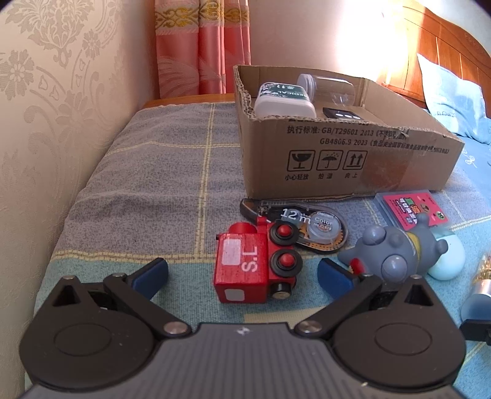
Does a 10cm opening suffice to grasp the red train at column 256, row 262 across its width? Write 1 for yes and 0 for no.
1
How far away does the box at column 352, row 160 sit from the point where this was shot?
approximately 16.7cm
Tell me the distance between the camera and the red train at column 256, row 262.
approximately 12.5cm
